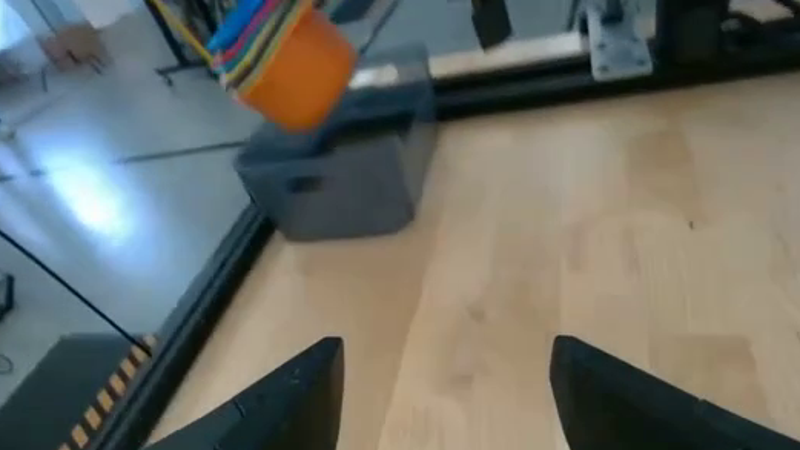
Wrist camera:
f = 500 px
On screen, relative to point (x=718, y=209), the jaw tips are lower.
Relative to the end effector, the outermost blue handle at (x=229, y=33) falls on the left.
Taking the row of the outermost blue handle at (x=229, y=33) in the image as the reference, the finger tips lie below it.
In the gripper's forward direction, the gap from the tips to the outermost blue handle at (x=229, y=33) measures 253 mm.
